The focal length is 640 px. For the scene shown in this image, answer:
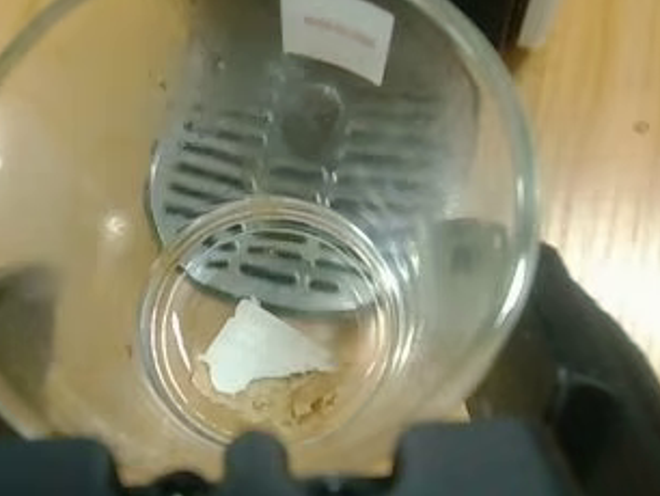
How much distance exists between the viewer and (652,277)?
180mm

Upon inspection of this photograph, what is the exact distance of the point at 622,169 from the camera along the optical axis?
191 mm

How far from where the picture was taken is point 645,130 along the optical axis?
19.5 cm

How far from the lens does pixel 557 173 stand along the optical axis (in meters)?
0.193

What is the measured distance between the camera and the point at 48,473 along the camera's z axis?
0.052 meters
